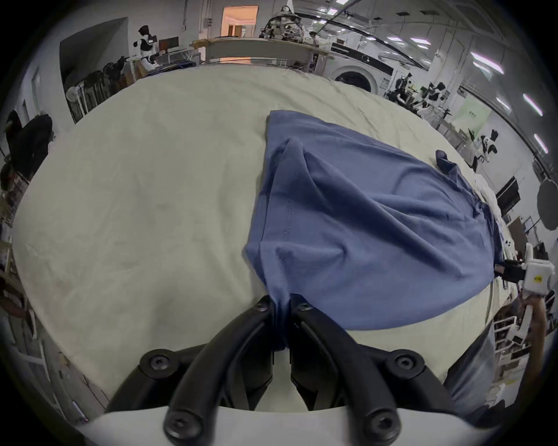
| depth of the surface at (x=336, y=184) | 0.16 meters |
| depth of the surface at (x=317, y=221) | 0.16 meters |
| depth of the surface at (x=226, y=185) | 0.15 meters |
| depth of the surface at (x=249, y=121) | 0.20 meters |
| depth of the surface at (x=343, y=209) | 0.17 meters |
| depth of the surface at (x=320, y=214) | 0.16 meters |
